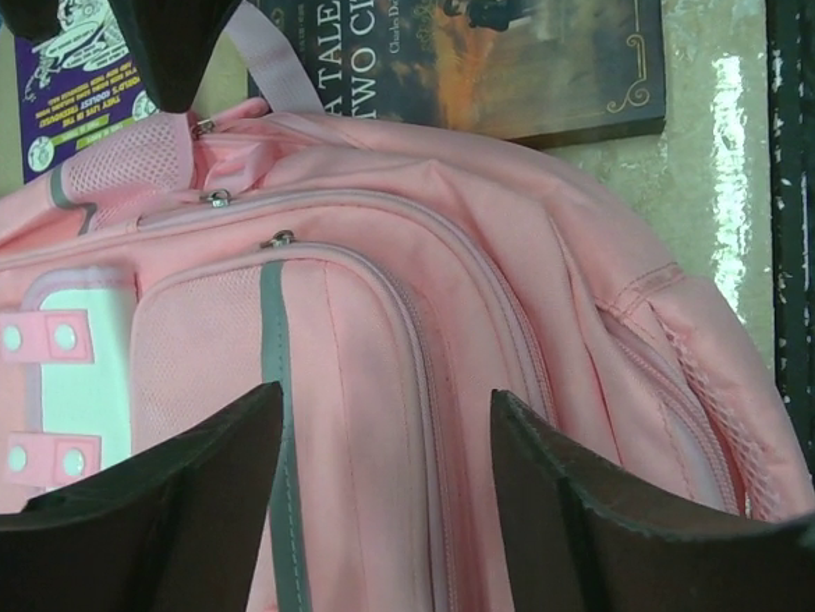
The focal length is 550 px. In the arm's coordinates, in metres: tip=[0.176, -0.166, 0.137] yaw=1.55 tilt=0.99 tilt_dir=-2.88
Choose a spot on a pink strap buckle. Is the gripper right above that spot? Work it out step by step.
Pink strap buckle: at (45, 460)
Going straight down, the gripper lands at: (400, 399)
Gap right in the picture ≈ -0.190 m
Gap up in the picture ≈ -0.036 m
Picture right, in the arm's axes = (cos(yaw), sin(yaw)) = (cos(1.55), sin(1.55)) = (0.021, 1.000)
Picture up, in the arm's axes = (-sin(yaw), cos(yaw)) = (-1.000, 0.021)
Move = gap right * picture right + gap up * picture up = -0.190 * (0.021, 1.000) + (-0.036) * (-1.000, 0.021) = (0.032, -0.191) m
Target = tip + move = (0.176, -0.166) + (0.032, -0.191) = (0.208, -0.357) m
Distance to move = sqrt(0.032^2 + (-0.191)^2) = 0.194 m
Lined up (within 0.02 m)? 0.194 >= 0.02, so no
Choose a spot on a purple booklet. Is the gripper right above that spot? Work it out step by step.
Purple booklet: at (81, 91)
Going straight down, the gripper lands at: (400, 399)
Gap right in the picture ≈ -0.254 m
Gap up in the picture ≈ 0.180 m
Picture right, in the arm's axes = (cos(yaw), sin(yaw)) = (cos(1.55), sin(1.55)) = (0.021, 1.000)
Picture up, in the arm's axes = (-sin(yaw), cos(yaw)) = (-1.000, 0.021)
Move = gap right * picture right + gap up * picture up = -0.254 * (0.021, 1.000) + 0.180 * (-1.000, 0.021) = (-0.185, -0.250) m
Target = tip + move = (0.176, -0.166) + (-0.185, -0.250) = (-0.009, -0.416) m
Distance to move = sqrt((-0.185)^2 + (-0.250)^2) = 0.311 m
Lined up (within 0.02 m)? 0.311 >= 0.02, so no
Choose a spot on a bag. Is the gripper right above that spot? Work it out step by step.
Bag: at (400, 272)
Going straight down, the gripper lands at: (400, 399)
Gap right in the picture ≈ -0.010 m
Gap up in the picture ≈ 0.041 m
Picture right, in the arm's axes = (cos(yaw), sin(yaw)) = (cos(1.55), sin(1.55)) = (0.021, 1.000)
Picture up, in the arm's axes = (-sin(yaw), cos(yaw)) = (-1.000, 0.021)
Move = gap right * picture right + gap up * picture up = -0.010 * (0.021, 1.000) + 0.041 * (-1.000, 0.021) = (-0.041, -0.009) m
Target = tip + move = (0.176, -0.166) + (-0.041, -0.009) = (0.135, -0.175) m
Distance to move = sqrt((-0.041)^2 + (-0.009)^2) = 0.042 m
Lined up (within 0.02 m)? 0.042 >= 0.02, so no
